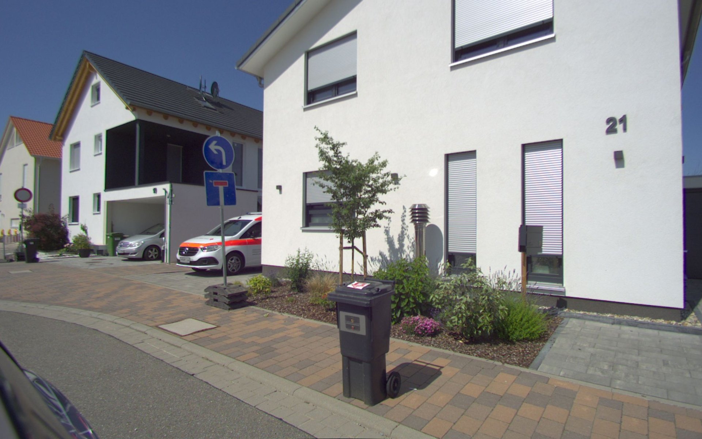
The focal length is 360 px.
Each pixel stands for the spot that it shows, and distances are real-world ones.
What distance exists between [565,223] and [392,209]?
2681 millimetres

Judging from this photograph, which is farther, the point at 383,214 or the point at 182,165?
the point at 182,165

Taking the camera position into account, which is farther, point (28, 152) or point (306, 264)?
point (28, 152)

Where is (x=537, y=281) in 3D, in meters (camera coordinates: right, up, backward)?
(3.02, -0.97, -5.74)

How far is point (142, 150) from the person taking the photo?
52.2ft

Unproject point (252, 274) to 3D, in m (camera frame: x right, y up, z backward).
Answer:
(-2.74, -1.61, -10.77)

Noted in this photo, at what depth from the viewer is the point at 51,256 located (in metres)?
17.4

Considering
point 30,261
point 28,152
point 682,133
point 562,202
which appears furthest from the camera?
point 28,152

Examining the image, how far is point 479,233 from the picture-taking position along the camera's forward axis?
20.7ft

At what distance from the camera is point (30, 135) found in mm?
25792

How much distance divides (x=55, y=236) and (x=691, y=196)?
82.6 ft

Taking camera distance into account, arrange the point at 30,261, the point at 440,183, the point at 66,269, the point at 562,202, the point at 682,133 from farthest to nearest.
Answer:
the point at 30,261, the point at 66,269, the point at 440,183, the point at 562,202, the point at 682,133

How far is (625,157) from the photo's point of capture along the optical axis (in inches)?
202

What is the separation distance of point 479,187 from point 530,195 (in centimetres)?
80

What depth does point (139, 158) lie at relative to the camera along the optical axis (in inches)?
624

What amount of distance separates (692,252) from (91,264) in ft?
55.4

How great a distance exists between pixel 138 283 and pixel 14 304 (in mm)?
2443

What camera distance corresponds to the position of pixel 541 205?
19.1 ft

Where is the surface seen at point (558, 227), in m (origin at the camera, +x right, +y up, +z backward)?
(3.28, -0.14, -5.63)

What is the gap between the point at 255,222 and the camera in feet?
36.3

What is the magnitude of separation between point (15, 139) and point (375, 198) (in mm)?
32602

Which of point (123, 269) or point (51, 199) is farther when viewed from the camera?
point (51, 199)

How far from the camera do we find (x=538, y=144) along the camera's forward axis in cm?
591
